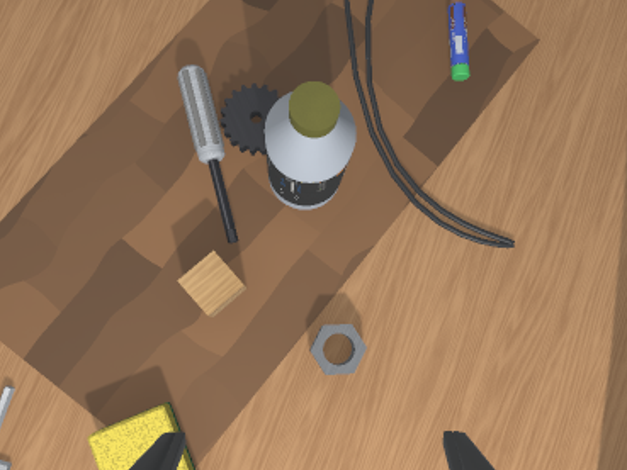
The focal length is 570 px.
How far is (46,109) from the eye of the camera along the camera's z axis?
1.579 ft

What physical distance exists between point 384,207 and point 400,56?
0.135m

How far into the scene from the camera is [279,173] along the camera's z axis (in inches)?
15.71

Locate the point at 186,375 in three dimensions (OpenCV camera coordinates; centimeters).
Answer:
(-10.0, 11.2, 45.2)

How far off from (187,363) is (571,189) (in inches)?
14.12

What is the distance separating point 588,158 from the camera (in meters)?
0.501

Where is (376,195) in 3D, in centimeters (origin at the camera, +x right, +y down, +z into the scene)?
(5.4, -3.3, 48.4)

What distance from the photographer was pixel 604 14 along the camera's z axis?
524 mm

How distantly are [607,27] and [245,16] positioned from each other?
0.328m

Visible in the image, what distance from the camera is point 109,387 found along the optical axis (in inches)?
17.62

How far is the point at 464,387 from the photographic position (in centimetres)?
46.2

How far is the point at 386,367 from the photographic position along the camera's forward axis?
0.462m

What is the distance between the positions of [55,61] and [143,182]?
0.124 meters

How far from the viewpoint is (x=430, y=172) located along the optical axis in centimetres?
49.0

